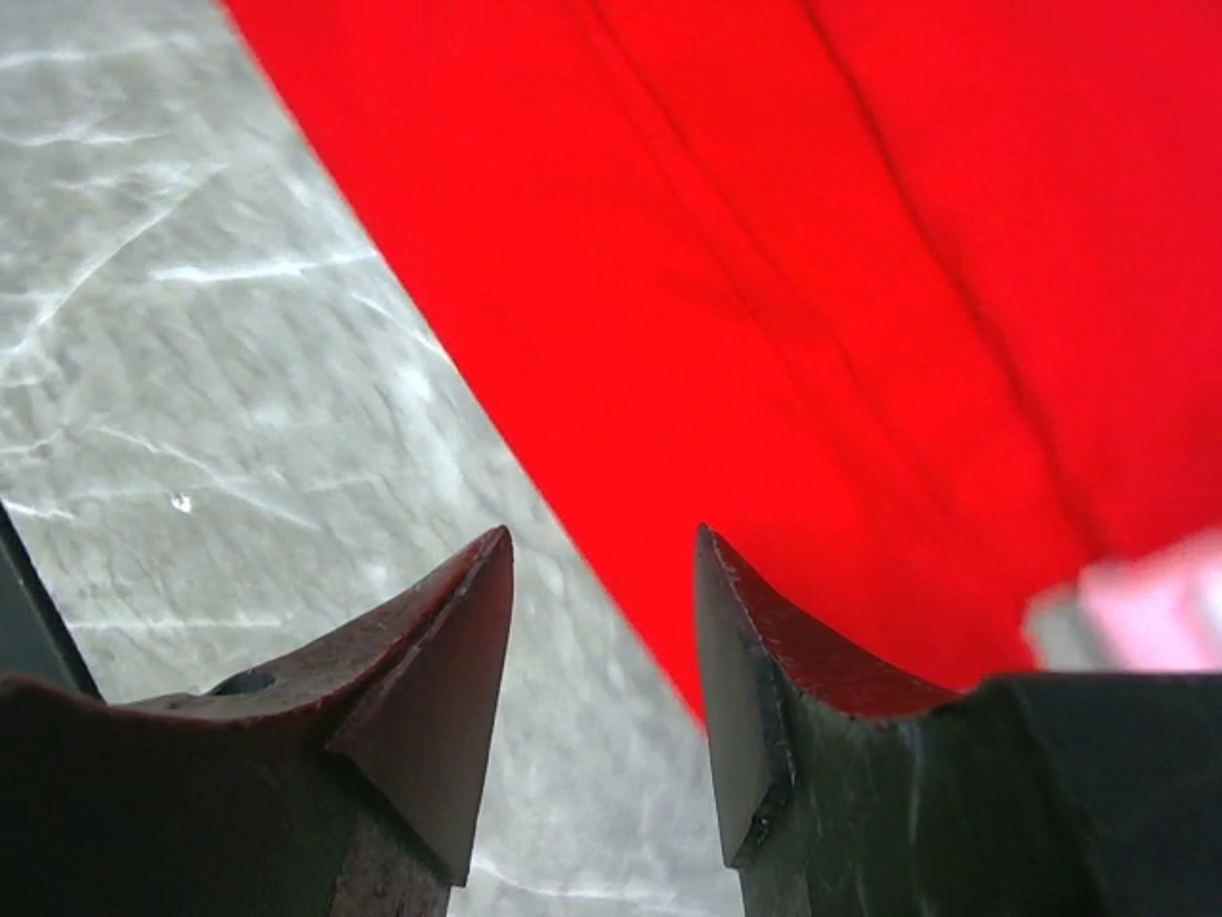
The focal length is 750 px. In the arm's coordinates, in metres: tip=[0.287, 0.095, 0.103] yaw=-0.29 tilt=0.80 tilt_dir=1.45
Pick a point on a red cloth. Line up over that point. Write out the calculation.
Red cloth: pixel (842, 281)
Going straight down, the gripper lands at: (661, 487)
Gap right in the picture ~ 0.054 m
Gap up in the picture ~ 0.063 m
Picture right, in the arm's axes = (cos(yaw), sin(yaw)) = (cos(-0.29), sin(-0.29)) = (0.958, -0.286)
Picture up, in the arm's axes = (-sin(yaw), cos(yaw)) = (0.286, 0.958)
Move = gap right * picture right + gap up * picture up = 0.054 * (0.958, -0.286) + 0.063 * (0.286, 0.958) = (0.070, 0.045) m
New position = tip + move = (0.287, 0.095) + (0.070, 0.045) = (0.357, 0.140) m
Distance to move = sqrt(0.070**2 + 0.045**2) = 0.083 m
Lined up before the move (within 0.02 m)? 0.083 >= 0.02, so no
